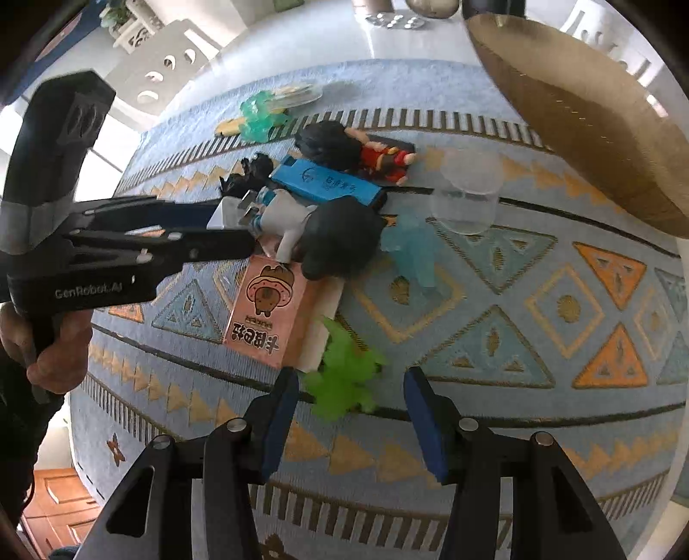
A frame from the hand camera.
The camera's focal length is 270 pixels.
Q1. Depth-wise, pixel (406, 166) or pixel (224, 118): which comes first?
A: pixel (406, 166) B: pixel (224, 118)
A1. A

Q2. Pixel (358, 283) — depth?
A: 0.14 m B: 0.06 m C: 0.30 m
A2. A

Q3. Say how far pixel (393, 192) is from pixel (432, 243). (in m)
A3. 0.04 m

